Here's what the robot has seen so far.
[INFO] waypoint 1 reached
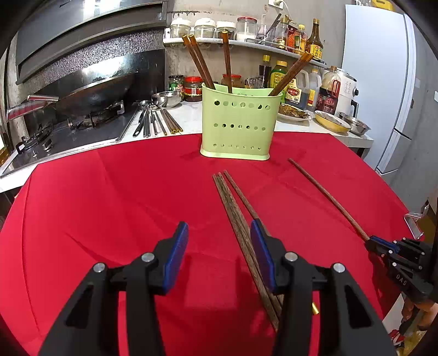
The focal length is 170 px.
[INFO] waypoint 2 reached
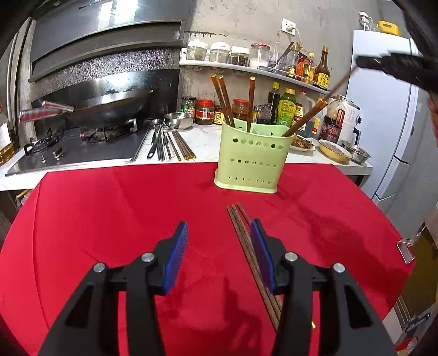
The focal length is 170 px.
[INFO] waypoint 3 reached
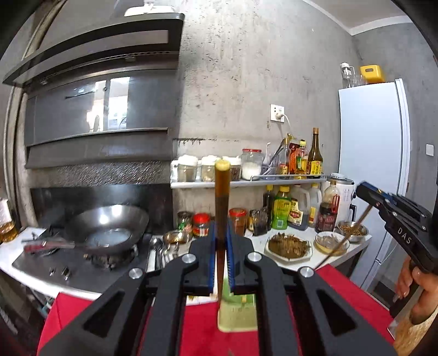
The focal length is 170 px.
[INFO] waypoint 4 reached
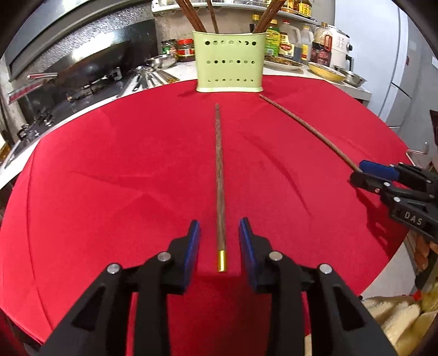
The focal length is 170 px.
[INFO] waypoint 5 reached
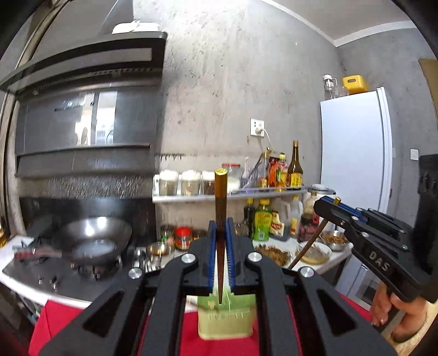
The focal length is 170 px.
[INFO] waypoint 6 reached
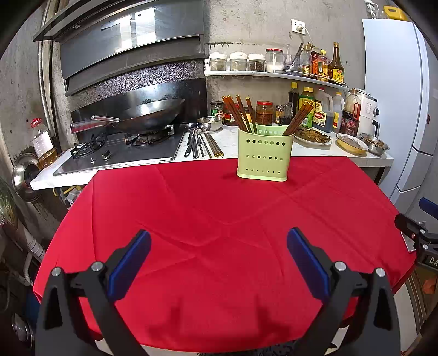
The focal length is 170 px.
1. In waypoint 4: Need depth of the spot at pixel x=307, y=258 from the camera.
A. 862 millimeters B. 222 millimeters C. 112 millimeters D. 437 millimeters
C
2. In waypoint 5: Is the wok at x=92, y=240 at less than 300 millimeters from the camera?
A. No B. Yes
A
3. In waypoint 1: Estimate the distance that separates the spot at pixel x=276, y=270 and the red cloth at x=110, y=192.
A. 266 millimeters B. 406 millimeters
A
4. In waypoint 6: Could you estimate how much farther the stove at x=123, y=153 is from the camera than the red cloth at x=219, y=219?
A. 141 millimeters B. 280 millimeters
B
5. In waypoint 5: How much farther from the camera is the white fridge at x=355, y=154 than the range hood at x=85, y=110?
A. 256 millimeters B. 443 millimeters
A
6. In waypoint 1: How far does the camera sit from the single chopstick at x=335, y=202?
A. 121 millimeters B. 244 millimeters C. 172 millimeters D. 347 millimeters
B
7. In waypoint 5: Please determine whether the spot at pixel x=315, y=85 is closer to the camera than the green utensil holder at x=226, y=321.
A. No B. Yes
A
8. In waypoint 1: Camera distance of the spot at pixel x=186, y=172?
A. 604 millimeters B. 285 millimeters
B
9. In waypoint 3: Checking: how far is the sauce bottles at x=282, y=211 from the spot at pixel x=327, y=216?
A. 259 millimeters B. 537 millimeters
A
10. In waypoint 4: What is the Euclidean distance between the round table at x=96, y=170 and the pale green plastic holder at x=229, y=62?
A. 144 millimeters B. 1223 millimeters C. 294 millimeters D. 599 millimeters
C
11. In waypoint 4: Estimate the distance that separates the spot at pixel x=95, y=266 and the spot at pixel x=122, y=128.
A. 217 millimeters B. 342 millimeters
A
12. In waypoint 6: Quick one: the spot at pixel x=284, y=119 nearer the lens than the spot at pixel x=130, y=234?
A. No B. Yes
A
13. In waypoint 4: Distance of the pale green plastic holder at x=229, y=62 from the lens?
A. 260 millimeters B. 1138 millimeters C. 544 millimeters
A
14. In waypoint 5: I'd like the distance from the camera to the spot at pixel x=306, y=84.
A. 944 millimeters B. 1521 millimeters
A
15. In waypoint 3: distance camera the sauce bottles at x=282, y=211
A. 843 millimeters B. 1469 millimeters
A
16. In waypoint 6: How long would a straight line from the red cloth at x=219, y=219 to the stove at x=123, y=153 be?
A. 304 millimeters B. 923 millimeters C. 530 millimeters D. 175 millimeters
C
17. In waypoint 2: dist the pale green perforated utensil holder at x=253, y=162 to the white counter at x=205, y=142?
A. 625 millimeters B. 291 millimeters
B
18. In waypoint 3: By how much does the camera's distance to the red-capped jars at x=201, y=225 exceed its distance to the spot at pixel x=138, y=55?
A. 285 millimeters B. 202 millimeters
A
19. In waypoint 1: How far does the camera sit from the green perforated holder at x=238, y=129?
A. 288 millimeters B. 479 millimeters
A
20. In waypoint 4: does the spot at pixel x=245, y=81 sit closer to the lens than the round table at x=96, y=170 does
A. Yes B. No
B
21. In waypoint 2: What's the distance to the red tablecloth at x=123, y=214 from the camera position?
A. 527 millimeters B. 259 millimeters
B
